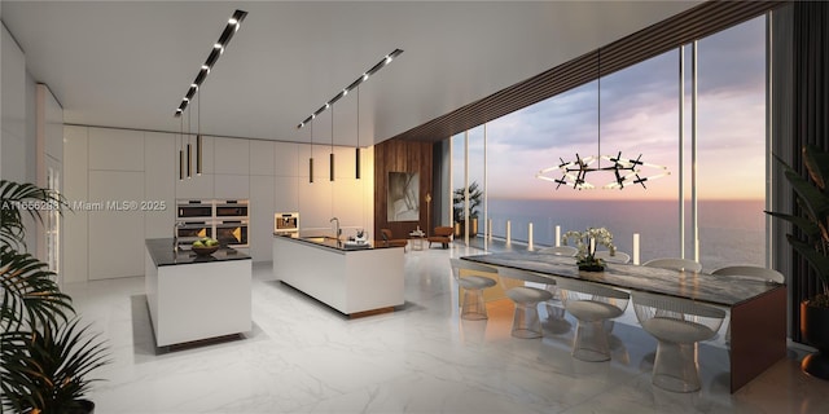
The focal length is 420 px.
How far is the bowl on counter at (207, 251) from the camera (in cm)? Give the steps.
Edge pixels: (192, 249), (219, 248)
Actual size: about 28.7 cm
Size in the image = sqrt((219 - 192)^2 + (249 - 248)^2) = 27 px
Depth = focal length * actual size / size in the image = 420 * 28.7 / 27 = 446.4 cm
